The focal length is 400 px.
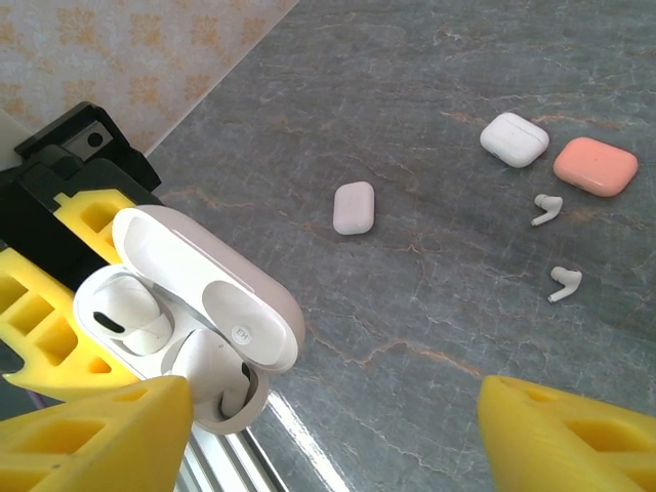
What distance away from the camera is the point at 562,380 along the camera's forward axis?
310mm

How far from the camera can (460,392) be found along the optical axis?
1.095 ft

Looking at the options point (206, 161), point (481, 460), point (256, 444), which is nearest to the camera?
point (481, 460)

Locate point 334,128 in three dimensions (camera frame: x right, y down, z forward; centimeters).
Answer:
(0.3, -14.5, 50.8)

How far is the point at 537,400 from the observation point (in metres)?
0.078

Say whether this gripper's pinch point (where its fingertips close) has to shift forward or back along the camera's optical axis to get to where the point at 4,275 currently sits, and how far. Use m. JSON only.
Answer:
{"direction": "forward", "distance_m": 0.029}

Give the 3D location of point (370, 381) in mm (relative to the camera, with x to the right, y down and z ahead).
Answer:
(35, 127, 366)

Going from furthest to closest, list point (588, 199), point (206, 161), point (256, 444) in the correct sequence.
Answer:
point (206, 161)
point (256, 444)
point (588, 199)

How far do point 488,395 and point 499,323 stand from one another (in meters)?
0.281

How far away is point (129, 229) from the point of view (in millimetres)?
101

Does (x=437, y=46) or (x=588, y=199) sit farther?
(x=437, y=46)

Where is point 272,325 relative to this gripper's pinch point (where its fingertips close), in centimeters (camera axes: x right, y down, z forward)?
(-1.5, -1.5, 0.3)

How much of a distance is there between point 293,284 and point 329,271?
44 mm

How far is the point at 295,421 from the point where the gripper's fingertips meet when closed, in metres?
0.316

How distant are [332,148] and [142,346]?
42.1 cm

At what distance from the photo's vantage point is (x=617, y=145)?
0.366 metres

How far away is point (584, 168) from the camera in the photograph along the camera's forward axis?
349mm

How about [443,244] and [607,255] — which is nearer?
[607,255]

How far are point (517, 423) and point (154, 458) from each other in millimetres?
70

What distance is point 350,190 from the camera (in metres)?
0.436

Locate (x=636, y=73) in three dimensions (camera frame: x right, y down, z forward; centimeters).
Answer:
(29.6, -16.5, 38.7)

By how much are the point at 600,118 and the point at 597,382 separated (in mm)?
247

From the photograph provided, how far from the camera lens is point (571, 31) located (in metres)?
0.433

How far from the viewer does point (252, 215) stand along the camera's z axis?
50.3cm

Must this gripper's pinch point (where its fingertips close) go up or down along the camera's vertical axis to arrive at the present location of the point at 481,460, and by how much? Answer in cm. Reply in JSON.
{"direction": "down", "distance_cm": 13.5}

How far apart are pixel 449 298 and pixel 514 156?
0.151m

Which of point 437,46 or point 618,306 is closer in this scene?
point 618,306
